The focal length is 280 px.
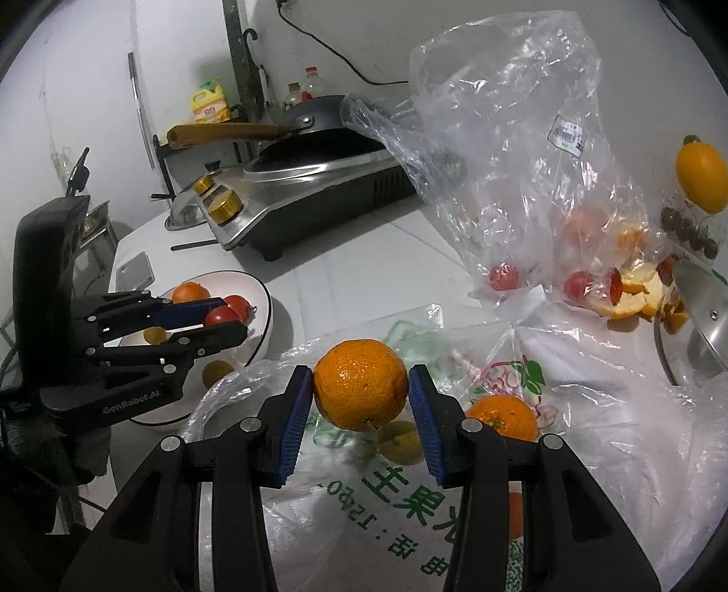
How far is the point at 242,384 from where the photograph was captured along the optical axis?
0.14 m

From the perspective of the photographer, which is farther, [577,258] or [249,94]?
[249,94]

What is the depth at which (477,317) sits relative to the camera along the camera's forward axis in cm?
16.8

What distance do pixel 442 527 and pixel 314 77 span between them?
0.87m

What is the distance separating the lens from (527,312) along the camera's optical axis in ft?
0.49

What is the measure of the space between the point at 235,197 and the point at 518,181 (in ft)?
0.92

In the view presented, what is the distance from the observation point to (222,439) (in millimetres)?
69

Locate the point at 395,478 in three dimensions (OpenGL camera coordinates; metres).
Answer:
(0.020, -0.104, -0.136)

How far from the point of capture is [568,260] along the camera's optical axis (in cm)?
18.7

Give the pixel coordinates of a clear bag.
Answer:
(523, 159)

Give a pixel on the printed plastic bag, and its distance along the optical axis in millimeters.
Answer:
(409, 506), 122 millimeters

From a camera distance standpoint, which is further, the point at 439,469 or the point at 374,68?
the point at 374,68

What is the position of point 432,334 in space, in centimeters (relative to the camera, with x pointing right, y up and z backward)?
(4.6, -2.3, -17.4)

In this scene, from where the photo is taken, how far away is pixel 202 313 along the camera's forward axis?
18.6cm

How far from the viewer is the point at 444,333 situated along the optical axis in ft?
0.56

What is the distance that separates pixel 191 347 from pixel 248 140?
333 millimetres

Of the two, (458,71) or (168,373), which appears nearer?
(168,373)

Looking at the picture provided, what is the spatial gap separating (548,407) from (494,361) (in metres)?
0.04

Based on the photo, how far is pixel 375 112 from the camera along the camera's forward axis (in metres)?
0.34
